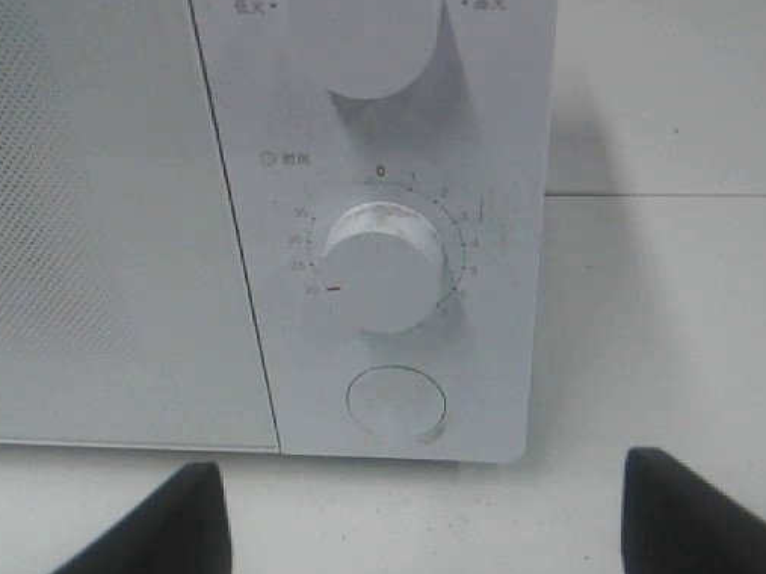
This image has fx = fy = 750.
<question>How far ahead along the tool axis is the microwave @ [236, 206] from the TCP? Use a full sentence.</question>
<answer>Depth-wise, along the approach, the microwave @ [236, 206] lies in front of the fingers by 12.2 cm.</answer>
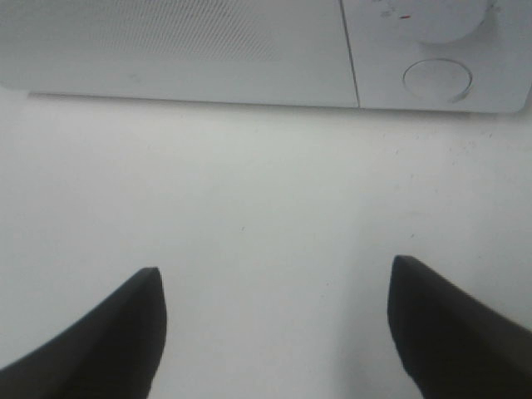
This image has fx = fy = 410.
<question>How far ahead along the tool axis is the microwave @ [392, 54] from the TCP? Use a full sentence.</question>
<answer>Depth-wise, along the approach, the microwave @ [392, 54] lies in front of the fingers by 13.1 cm.</answer>
